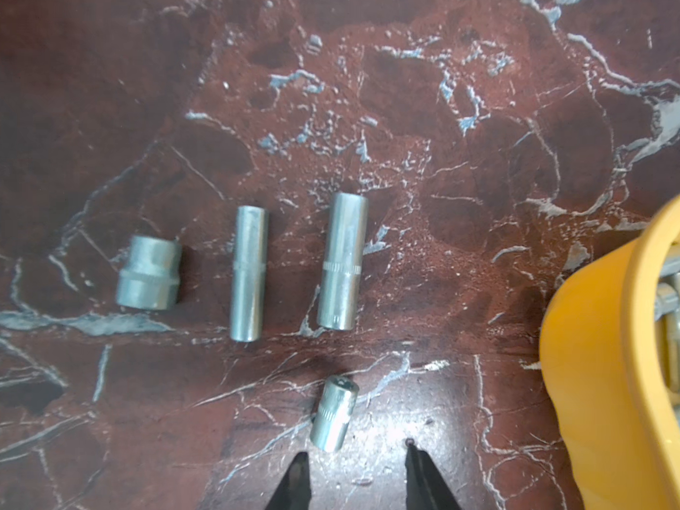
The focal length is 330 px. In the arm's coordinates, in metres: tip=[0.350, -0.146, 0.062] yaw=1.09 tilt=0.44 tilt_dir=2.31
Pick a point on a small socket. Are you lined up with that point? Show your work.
Small socket: at (334, 416)
Spot straight below the gripper: (347, 413)
Gap right in the picture: about -0.005 m
Gap up in the picture: about -0.001 m
Picture right, in the arm's axes = (cos(yaw), sin(yaw)) = (cos(1.09), sin(1.09)) = (0.462, 0.887)
Picture up, in the arm's axes = (-sin(yaw), cos(yaw)) = (-0.887, 0.462)
Move = gap right * picture right + gap up * picture up = -0.005 * (0.462, 0.887) + (-0.001) * (-0.887, 0.462) = (-0.001, -0.005) m
Target = tip + move = (0.350, -0.146) + (-0.001, -0.005) = (0.349, -0.151) m
Length of the move = sqrt((-0.001)^2 + (-0.005)^2) = 0.005 m
Lined up (within 0.02 m)? 0.005 < 0.02, so yes
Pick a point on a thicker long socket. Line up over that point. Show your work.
Thicker long socket: at (342, 262)
Spot straight below the gripper: (347, 413)
Gap right in the picture: about -0.001 m
Gap up in the picture: about 0.055 m
Picture right, in the arm's axes = (cos(yaw), sin(yaw)) = (cos(1.09), sin(1.09)) = (0.462, 0.887)
Picture up, in the arm's axes = (-sin(yaw), cos(yaw)) = (-0.887, 0.462)
Move = gap right * picture right + gap up * picture up = -0.001 * (0.462, 0.887) + 0.055 * (-0.887, 0.462) = (-0.049, 0.025) m
Target = tip + move = (0.350, -0.146) + (-0.049, 0.025) = (0.301, -0.121) m
Length of the move = sqrt((-0.049)^2 + 0.025^2) = 0.055 m
Lined up to begin with (within 0.02 m)? 0.055 >= 0.02, so no
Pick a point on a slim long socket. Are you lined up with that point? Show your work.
Slim long socket: at (248, 274)
Spot straight below the gripper: (347, 413)
Gap right in the picture: about -0.036 m
Gap up in the picture: about 0.050 m
Picture right, in the arm's axes = (cos(yaw), sin(yaw)) = (cos(1.09), sin(1.09)) = (0.462, 0.887)
Picture up, in the arm's axes = (-sin(yaw), cos(yaw)) = (-0.887, 0.462)
Move = gap right * picture right + gap up * picture up = -0.036 * (0.462, 0.887) + 0.050 * (-0.887, 0.462) = (-0.061, -0.009) m
Target = tip + move = (0.350, -0.146) + (-0.061, -0.009) = (0.289, -0.155) m
Length of the move = sqrt((-0.061)^2 + (-0.009)^2) = 0.062 m
Lined up (within 0.02 m)? 0.062 >= 0.02, so no
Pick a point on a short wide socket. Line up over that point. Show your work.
Short wide socket: at (149, 280)
Spot straight below the gripper: (347, 413)
Gap right in the picture: about -0.067 m
Gap up in the picture: about 0.049 m
Picture right, in the arm's axes = (cos(yaw), sin(yaw)) = (cos(1.09), sin(1.09)) = (0.462, 0.887)
Picture up, in the arm's axes = (-sin(yaw), cos(yaw)) = (-0.887, 0.462)
Move = gap right * picture right + gap up * picture up = -0.067 * (0.462, 0.887) + 0.049 * (-0.887, 0.462) = (-0.074, -0.037) m
Target = tip + move = (0.350, -0.146) + (-0.074, -0.037) = (0.276, -0.183) m
Length of the move = sqrt((-0.074)^2 + (-0.037)^2) = 0.083 m
Lined up to begin with (within 0.02 m)? 0.083 >= 0.02, so no
